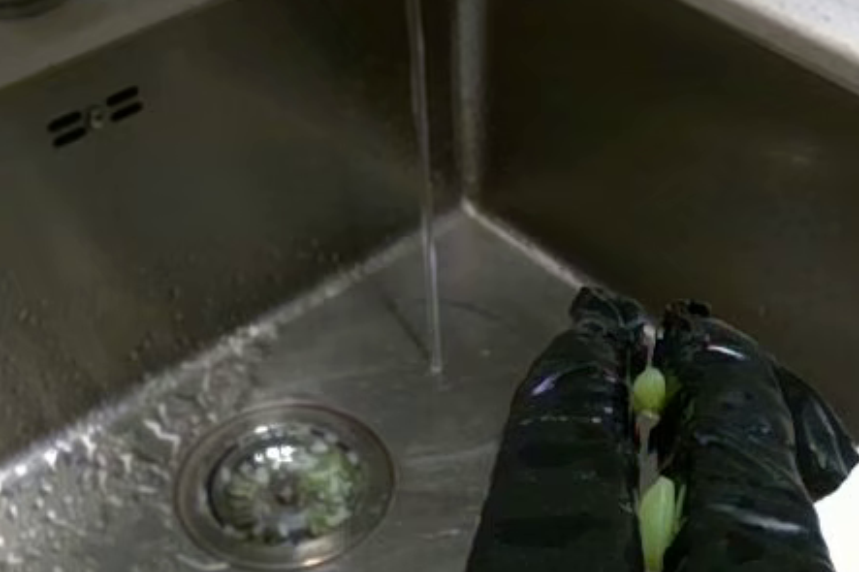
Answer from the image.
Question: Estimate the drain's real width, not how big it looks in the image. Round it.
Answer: 0.12 meters.

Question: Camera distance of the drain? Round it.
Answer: 0.70 meters.

